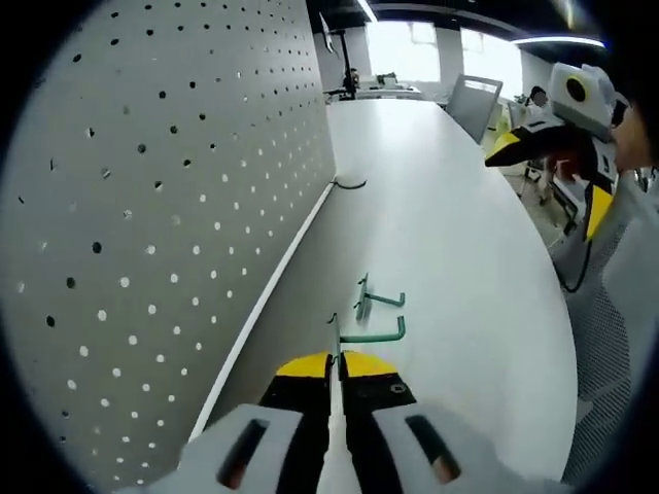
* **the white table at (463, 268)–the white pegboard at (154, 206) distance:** 27.5 cm.
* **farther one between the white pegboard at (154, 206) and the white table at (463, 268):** The white table.
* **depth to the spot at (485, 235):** 23.6 cm.
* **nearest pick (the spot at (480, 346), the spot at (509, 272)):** The spot at (480, 346).
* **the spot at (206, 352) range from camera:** 13.9 cm.
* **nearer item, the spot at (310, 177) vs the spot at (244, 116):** The spot at (244, 116).
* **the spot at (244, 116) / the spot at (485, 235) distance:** 30.3 cm.
